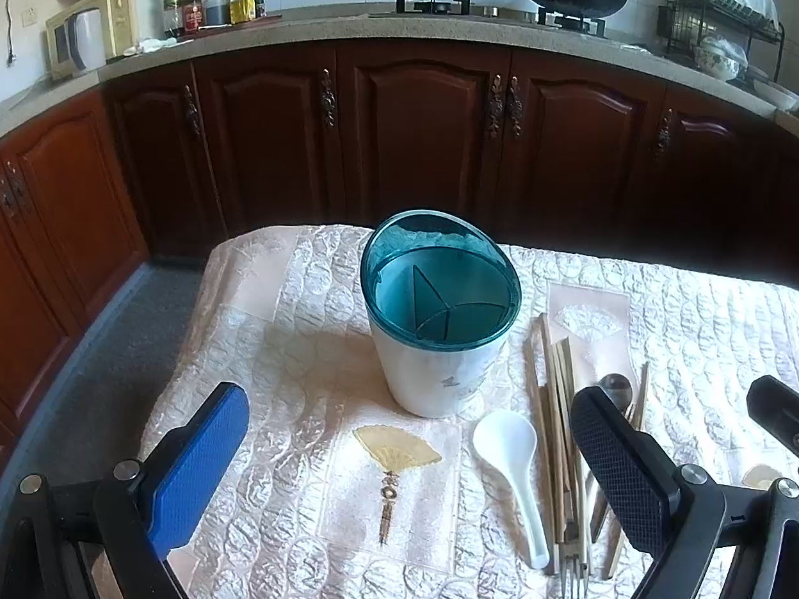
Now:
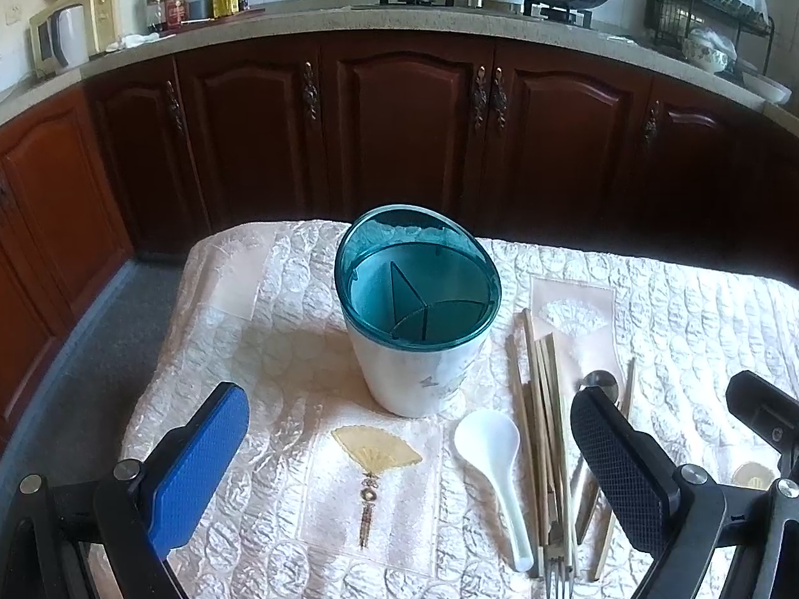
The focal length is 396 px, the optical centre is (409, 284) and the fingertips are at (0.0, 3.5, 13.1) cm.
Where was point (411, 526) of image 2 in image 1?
[430, 523]
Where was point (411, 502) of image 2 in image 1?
[431, 500]
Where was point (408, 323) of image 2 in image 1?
[431, 324]
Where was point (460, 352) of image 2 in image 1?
[481, 353]
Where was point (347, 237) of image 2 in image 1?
[372, 241]
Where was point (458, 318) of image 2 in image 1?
[479, 320]
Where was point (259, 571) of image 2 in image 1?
[278, 567]
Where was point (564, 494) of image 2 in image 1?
[579, 493]
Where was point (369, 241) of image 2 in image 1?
[391, 245]
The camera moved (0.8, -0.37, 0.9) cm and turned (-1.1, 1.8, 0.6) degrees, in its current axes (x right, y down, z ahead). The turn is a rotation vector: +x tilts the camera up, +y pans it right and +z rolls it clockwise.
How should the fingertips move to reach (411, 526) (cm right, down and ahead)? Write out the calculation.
Same point in image 1: (430, 523)
Lens distortion: noticeable, but triangulation still works here
With the camera's turn undone = (430, 523) rotated by (1.1, -1.8, -0.6) degrees = (420, 512)
Shift in y = 512 - 526 = -14 px
Pixels from centre = 512 - 284 = 228 px
Depth = (focal length * move down - pixels from centre * move ahead) / shift = (396 * (-0.37) - 228 * 0.9) / (-14) = (-146.52 - 205.2) / (-14) = -351.72 / (-14) = 25.1 cm
Right of the camera ~ 0.2 cm
Down from the camera ~ 17.7 cm
Offset = (right, down, depth) - fingertips = (0.2, 17.7, 25.1) - (0.0, 3.5, 13.1) = (0.2, 14.2, 12.0) cm
Would the fingertips close on that exact spot? no
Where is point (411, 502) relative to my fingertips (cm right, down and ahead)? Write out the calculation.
Same point in image 1: (431, 500)
Lens distortion: noticeable, but triangulation still works here
With the camera's turn undone = (431, 500) rotated by (1.1, -1.8, -0.6) degrees = (421, 490)
Shift in y = 490 - 502 = -12 px
Pixels from centre = 490 - 284 = 206 px
Depth = (focal length * move down - pixels from centre * move ahead) / shift = (396 * (-0.37) - 206 * 0.9) / (-12) = (-146.52 - 185.4) / (-12) = -331.92 / (-12) = 27.7 cm
Right of the camera ~ 0.2 cm
Down from the camera ~ 17.0 cm
Offset = (right, down, depth) - fingertips = (0.2, 17.0, 27.7) - (0.0, 3.5, 13.1) = (0.2, 13.5, 14.6) cm
Would the fingertips close on that exact spot? no
